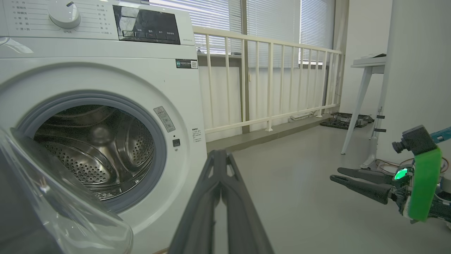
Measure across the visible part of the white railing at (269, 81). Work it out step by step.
Actual span ≈ 88.2 cm
Edges: (268, 38), (272, 125)
Span in pixels = √((272 − 268)² + (125 − 38)²) = 87 px
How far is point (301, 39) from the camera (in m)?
2.025
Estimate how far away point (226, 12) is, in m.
1.452
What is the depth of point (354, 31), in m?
2.248
